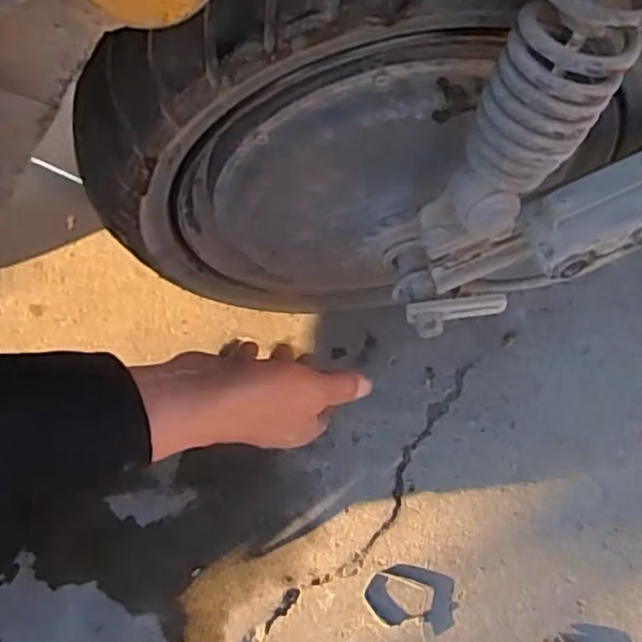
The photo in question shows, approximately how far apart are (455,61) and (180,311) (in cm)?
35.9

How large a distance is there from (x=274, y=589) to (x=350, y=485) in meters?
0.096

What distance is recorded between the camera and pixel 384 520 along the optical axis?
494mm

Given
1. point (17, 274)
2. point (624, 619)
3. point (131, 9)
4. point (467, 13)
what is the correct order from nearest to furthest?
1. point (131, 9)
2. point (467, 13)
3. point (624, 619)
4. point (17, 274)

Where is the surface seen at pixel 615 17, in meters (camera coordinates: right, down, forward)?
(0.105, -0.105, 0.251)

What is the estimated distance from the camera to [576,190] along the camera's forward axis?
33.6cm

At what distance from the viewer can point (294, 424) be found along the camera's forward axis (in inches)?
16.04

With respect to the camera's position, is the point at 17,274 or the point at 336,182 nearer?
the point at 336,182

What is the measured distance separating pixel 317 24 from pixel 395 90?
0.202 feet

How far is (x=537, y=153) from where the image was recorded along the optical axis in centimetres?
29.3

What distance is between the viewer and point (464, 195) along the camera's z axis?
1.098 feet

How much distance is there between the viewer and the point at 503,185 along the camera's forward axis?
31.8cm

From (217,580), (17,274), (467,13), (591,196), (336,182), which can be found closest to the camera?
(467,13)

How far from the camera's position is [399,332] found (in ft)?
1.923

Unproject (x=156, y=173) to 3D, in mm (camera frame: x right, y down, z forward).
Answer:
(-79, -69, 366)

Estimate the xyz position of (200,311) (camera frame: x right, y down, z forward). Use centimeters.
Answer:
(-10.4, -0.4, 62.9)

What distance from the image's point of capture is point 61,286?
0.648 m

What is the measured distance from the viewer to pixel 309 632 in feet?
1.498

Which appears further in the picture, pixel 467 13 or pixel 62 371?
pixel 62 371

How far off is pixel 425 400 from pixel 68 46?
370 mm

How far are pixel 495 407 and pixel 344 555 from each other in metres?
0.170

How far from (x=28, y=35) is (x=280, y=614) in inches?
14.81
